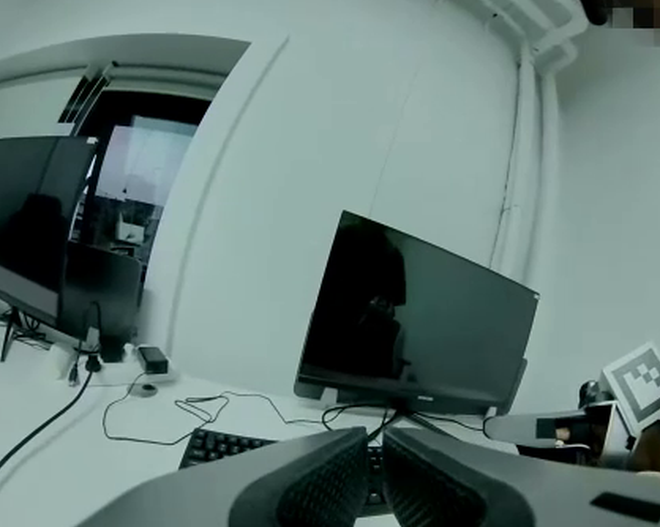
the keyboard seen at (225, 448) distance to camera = 287 mm
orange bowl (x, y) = orange bowl not visible
